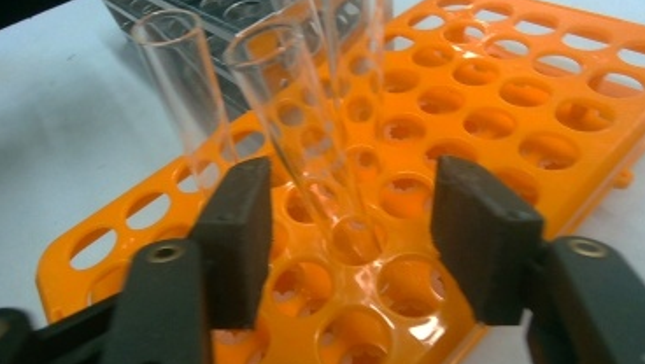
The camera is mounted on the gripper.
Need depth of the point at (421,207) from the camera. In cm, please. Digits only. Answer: 12.6
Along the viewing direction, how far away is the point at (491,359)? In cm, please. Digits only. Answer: 13.2
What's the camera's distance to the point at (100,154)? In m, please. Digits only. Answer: 0.253
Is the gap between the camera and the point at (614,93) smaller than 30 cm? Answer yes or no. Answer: Yes.
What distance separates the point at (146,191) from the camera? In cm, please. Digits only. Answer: 14.9
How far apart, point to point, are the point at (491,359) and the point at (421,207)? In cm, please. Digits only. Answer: 6.1
